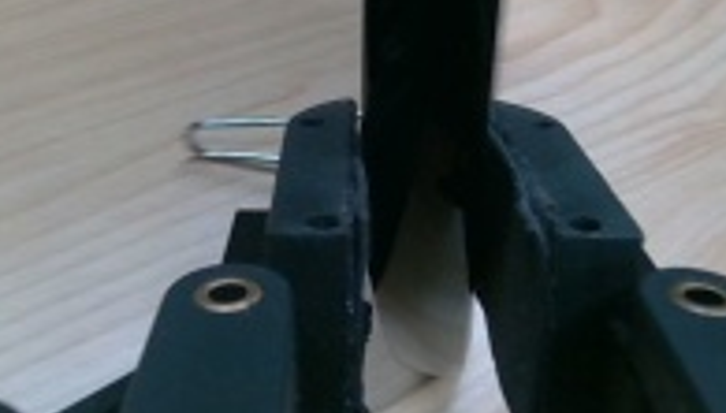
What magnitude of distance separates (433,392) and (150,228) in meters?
0.084

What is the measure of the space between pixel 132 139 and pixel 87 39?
0.048 m

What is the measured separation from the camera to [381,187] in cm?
9.4

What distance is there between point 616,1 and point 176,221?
0.200 m

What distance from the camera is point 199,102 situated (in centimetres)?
24.6

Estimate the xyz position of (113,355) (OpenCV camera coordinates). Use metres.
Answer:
(-0.058, 0.034, 0.190)

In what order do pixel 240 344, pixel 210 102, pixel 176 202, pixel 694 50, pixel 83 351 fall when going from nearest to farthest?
pixel 240 344 → pixel 83 351 → pixel 176 202 → pixel 210 102 → pixel 694 50

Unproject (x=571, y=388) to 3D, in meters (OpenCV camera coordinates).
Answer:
(0.020, 0.017, 0.081)

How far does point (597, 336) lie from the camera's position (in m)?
0.079

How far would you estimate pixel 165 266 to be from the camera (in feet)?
0.678

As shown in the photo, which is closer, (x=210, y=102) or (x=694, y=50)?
(x=210, y=102)

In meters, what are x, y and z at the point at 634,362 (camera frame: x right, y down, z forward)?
(0.024, 0.014, 0.073)

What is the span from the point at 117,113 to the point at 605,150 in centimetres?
15.2

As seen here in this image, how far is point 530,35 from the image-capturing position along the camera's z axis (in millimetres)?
294

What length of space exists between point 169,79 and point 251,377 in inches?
7.94

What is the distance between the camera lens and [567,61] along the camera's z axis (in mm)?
287

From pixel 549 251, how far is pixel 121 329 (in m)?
0.141

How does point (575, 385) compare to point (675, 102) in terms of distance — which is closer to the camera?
point (575, 385)

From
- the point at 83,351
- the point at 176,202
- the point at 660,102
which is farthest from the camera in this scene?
the point at 660,102

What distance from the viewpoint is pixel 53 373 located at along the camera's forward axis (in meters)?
0.184

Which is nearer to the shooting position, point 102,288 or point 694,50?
point 102,288

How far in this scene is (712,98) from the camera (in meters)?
0.286

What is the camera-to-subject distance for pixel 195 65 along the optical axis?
25.6 cm
